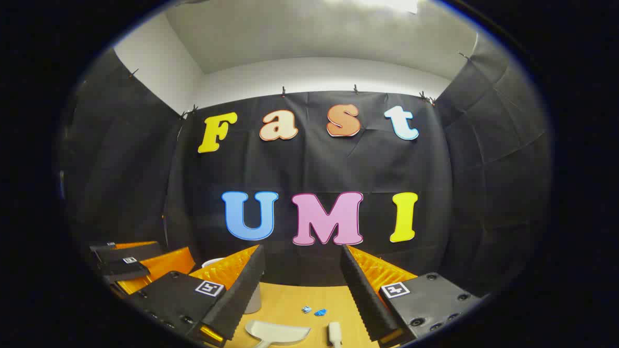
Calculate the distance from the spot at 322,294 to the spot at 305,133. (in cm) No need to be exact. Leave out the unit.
98
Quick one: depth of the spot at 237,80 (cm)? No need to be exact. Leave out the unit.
149
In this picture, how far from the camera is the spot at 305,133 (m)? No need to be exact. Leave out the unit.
0.88
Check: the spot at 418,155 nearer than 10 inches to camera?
No.
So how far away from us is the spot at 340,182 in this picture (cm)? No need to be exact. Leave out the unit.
80
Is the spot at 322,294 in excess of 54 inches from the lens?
No.
